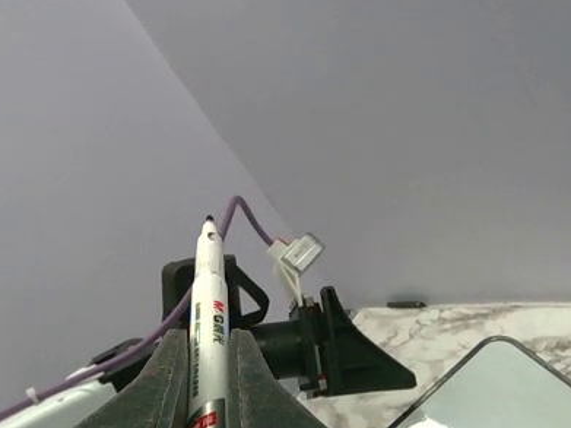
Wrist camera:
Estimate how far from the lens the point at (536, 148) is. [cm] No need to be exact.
About 73 centimetres
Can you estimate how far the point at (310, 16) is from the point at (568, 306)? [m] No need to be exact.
About 0.54 metres
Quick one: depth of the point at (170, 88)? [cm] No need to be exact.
About 99 centimetres
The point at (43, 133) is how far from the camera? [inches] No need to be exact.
About 33 inches
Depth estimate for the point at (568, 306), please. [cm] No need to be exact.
About 83 centimetres
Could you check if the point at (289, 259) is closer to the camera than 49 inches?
Yes
